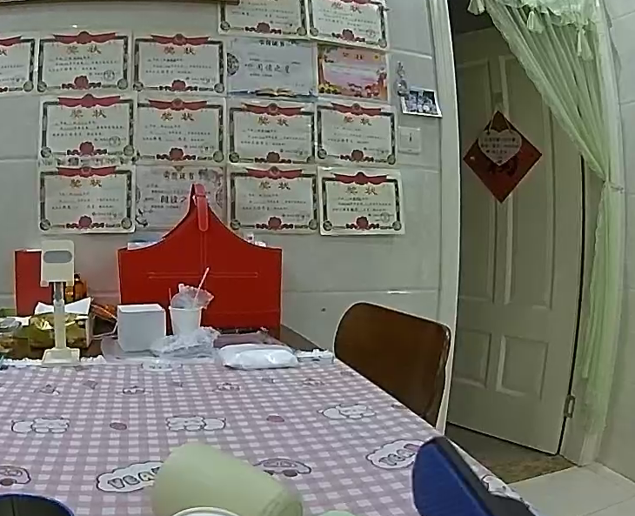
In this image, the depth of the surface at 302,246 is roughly 1.60 meters.
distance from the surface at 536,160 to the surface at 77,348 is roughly 2.07 meters
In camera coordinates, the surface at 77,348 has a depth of 1.02 meters.
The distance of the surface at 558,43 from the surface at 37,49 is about 1.86 meters.
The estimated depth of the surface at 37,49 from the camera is 1.32 meters.
